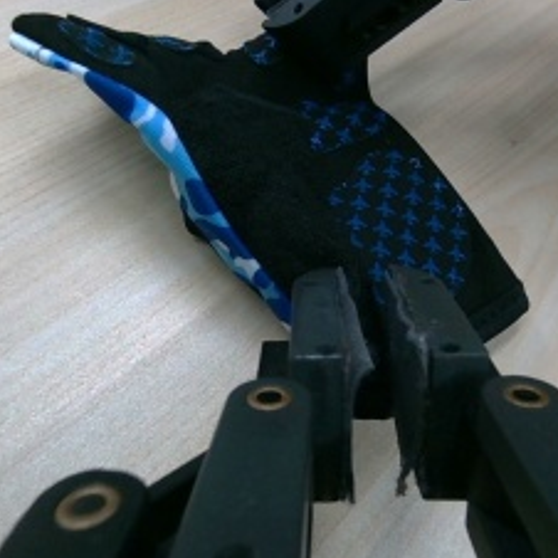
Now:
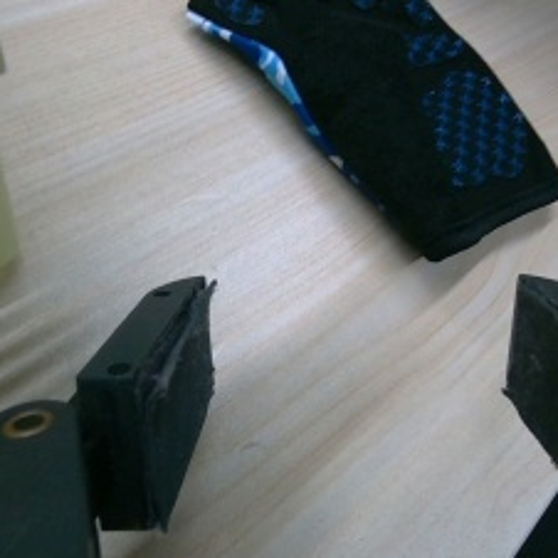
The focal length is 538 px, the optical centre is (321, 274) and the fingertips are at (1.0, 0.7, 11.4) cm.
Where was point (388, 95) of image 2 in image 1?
[295, 187]
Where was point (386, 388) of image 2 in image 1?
out of view
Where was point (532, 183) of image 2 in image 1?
[478, 305]
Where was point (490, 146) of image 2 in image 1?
[420, 258]
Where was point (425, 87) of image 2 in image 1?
[335, 179]
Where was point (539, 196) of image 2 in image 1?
[490, 322]
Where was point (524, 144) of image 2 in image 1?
[466, 247]
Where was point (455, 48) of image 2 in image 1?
[376, 122]
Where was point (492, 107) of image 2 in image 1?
[424, 199]
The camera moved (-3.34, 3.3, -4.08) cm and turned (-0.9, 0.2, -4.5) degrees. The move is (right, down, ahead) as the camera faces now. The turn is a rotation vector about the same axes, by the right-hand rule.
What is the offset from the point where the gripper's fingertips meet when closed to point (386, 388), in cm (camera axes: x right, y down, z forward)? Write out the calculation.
Match in image 1: out of view, so can't triangulate
Estimated depth ≈ 13.4 cm
Right of the camera = (x - centre x) * depth / focal length = (386 - 321) * 13.4 / 538 = 1.6 cm
Down from the camera = (y - centre y) * depth / focal length = (388 - 274) * 13.4 / 538 = 2.8 cm
From the fingertips = (right, down, depth) - fingertips = (1.6, 2.8, 13.4) - (1.0, 0.7, 11.4) = (0.6, 2.1, 2.0) cm
Would the fingertips close on that exact spot? no
